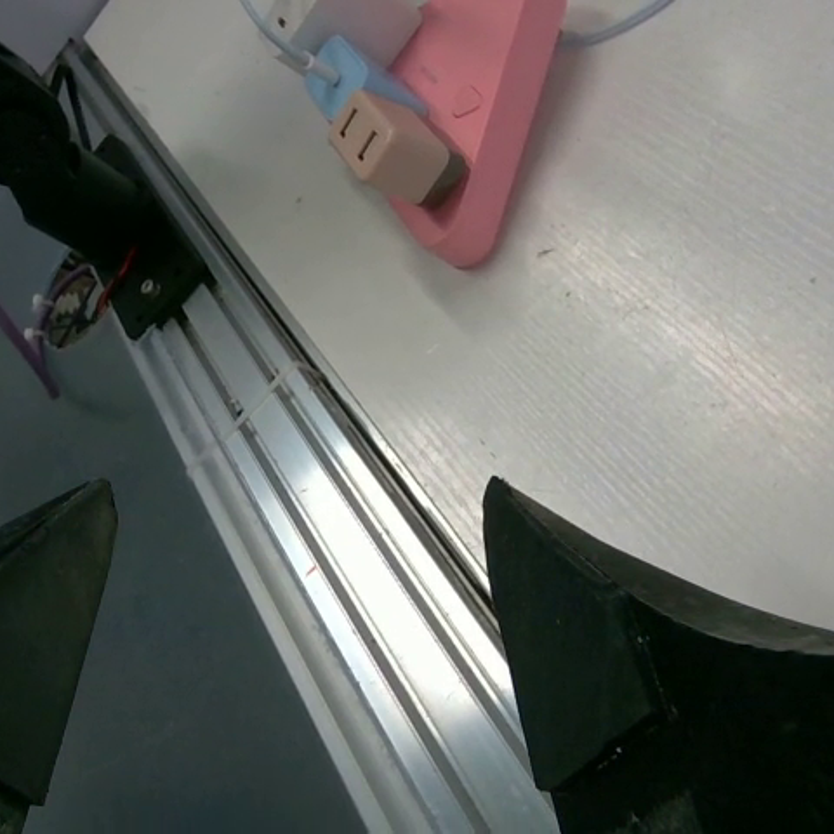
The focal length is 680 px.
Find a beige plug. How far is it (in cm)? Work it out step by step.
Position in the image: (377, 134)
Edges: (344, 110), (447, 195)
Apparent size = √((447 - 344)² + (195 - 110)²) = 134 px
True size ≈ 5.6 cm
Depth = focal length × true size / apparent size = 680 × 5.6 / 134 = 28.4 cm
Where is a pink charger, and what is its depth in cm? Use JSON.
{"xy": [476, 59], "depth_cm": 30.0}
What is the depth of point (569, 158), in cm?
30.7
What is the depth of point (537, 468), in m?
0.275
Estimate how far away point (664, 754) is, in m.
0.068
